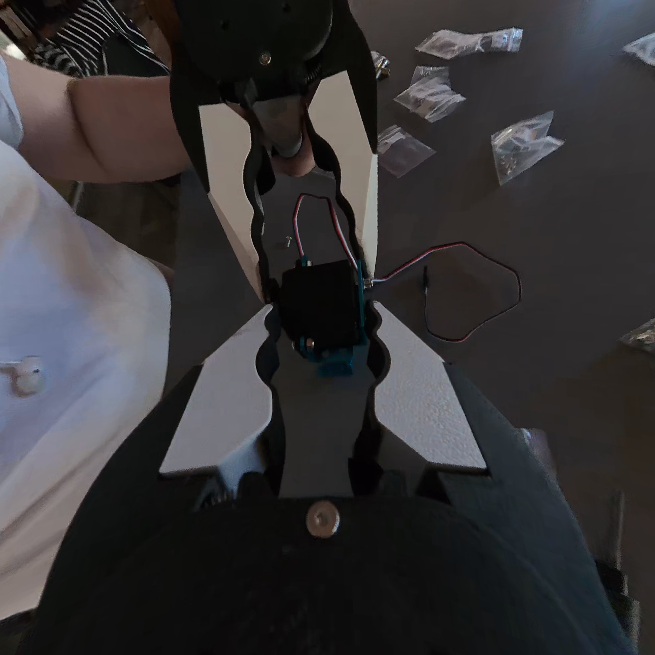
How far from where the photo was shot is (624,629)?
104 millimetres

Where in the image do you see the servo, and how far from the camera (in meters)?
(317, 301), 0.143 meters

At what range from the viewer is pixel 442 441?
68 millimetres

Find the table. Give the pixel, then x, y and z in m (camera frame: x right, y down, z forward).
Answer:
(471, 212), at (0.112, -0.090, 0.215)

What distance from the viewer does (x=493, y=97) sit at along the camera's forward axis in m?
0.259

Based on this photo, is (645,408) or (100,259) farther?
(100,259)

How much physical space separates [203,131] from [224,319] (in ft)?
0.447

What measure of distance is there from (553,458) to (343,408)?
0.372 ft

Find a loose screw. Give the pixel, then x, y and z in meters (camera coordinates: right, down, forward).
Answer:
(288, 241), at (-0.035, -0.078, 0.249)

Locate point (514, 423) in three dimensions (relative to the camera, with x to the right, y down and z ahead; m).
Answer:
(0.103, 0.053, 0.152)

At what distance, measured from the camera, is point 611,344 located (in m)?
0.155

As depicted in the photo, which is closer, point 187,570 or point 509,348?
point 187,570

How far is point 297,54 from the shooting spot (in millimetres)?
131

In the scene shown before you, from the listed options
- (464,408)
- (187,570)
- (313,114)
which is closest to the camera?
(187,570)

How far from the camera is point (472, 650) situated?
37mm

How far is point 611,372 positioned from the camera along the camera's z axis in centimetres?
15.0

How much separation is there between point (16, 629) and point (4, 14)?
7613 mm

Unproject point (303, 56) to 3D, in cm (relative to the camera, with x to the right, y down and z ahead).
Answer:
(-1.2, -12.9, 13.1)

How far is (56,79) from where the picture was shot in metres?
0.279

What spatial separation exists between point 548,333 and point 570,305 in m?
0.024
